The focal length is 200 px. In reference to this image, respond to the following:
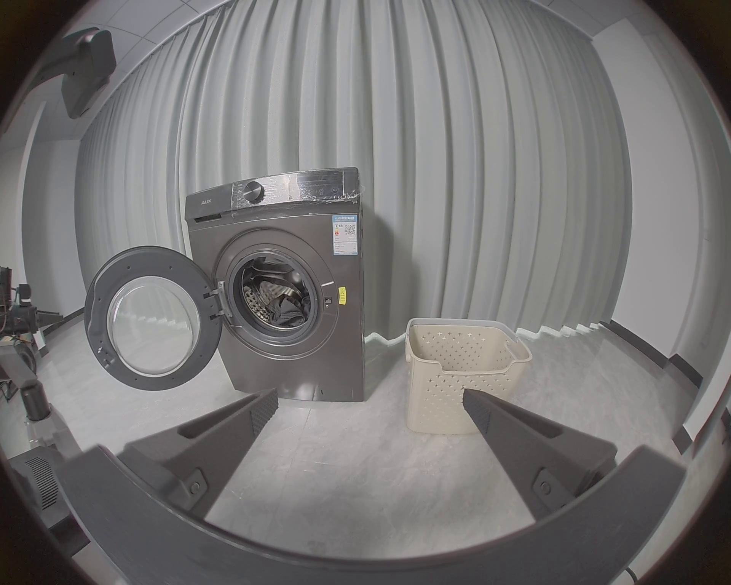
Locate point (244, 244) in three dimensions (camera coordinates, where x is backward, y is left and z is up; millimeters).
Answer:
(-546, 374, 147)

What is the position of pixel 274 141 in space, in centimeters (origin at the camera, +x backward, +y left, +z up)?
(-85.1, 49.1, 81.3)

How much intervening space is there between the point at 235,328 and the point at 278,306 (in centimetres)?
18.7

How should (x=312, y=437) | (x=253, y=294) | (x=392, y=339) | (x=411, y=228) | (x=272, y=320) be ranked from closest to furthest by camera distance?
(x=312, y=437), (x=272, y=320), (x=253, y=294), (x=411, y=228), (x=392, y=339)

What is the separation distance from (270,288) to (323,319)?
0.442 m

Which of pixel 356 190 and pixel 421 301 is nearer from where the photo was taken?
pixel 356 190

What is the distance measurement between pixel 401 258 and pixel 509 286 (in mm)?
697

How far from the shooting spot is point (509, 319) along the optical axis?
1.090m

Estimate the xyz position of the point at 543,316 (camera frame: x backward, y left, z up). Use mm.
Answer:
(-1085, -1250, -172)

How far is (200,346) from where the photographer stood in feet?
1.746

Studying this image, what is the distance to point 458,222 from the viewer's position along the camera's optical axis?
37.69 inches

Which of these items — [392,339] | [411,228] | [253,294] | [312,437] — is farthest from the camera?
[392,339]

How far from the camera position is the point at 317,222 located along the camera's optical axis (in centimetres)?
51.7

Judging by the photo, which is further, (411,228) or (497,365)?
(411,228)

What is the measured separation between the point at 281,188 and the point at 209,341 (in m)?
0.549

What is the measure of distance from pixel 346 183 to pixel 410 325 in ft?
1.638

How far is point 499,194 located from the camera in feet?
2.846

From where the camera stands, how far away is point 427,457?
51.1 centimetres

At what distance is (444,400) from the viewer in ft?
1.737

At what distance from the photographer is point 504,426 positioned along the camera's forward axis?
0.204ft

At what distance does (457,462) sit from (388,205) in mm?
1112

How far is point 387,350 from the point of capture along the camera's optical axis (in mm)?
1108

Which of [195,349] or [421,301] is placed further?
[421,301]
